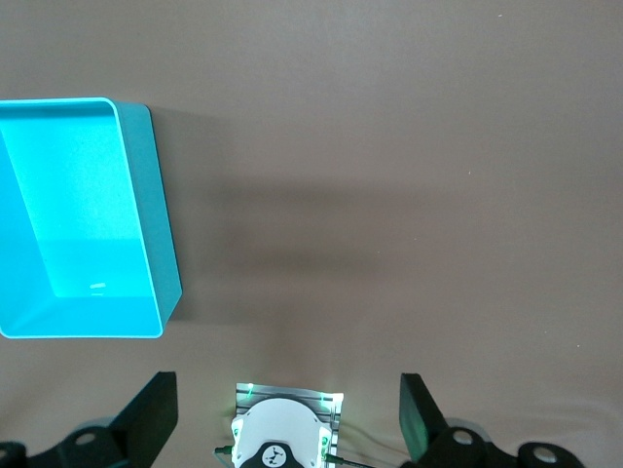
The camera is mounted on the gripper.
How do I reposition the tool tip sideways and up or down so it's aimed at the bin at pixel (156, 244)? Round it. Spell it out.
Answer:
left by twenty-one centimetres, then up by two centimetres
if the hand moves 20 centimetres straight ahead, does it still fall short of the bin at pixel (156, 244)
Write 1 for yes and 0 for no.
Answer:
1
